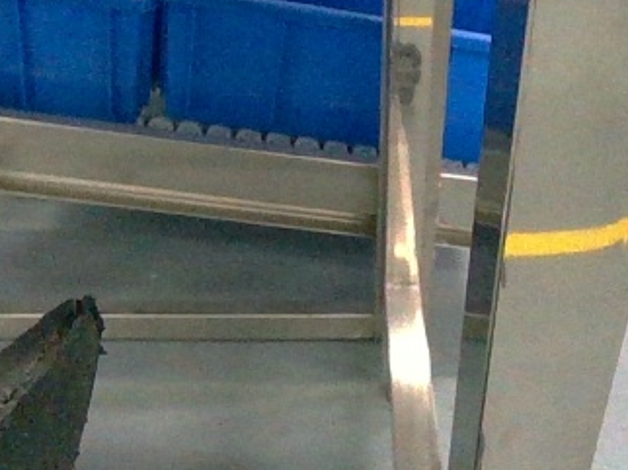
The planar move that aligns the end effector with the roller rack at (560, 322) is five centimetres to the right and seven centimetres down.
Projected onto the approach axis, the distance from the fingertips to the roller rack at (560, 322) comes to eight centimetres.
